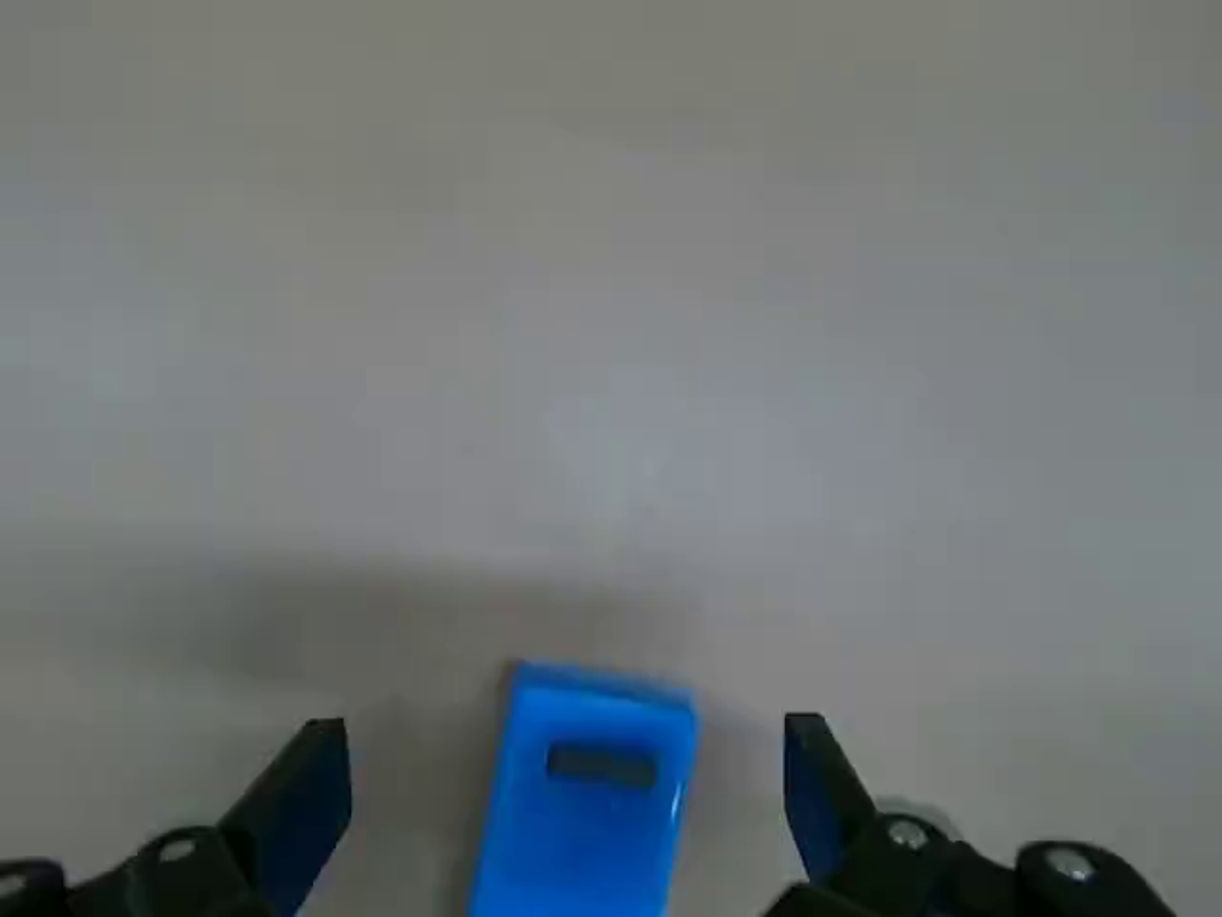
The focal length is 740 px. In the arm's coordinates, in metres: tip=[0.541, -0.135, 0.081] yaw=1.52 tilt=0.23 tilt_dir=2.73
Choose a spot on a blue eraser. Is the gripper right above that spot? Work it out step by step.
Blue eraser: at (596, 763)
Going straight down, the gripper lands at: (568, 678)
Gap right in the picture ≈ 0.007 m
Gap up in the picture ≈ -0.020 m
Picture right, in the arm's axes = (cos(yaw), sin(yaw)) = (cos(1.52), sin(1.52)) = (0.051, 0.999)
Picture up, in the arm's axes = (-sin(yaw), cos(yaw)) = (-0.999, 0.051)
Move = gap right × picture right + gap up × picture up = 0.007 × (0.051, 0.999) + (-0.020) × (-0.999, 0.051) = (0.020, 0.006) m
Goal = tip + move = (0.541, -0.135) + (0.020, 0.006) = (0.561, -0.129) m
Distance to move = √(0.020² + 0.006²) = 0.021 m
Lined up (within 0.02 m)? 0.021 ≥ 0.02, so no
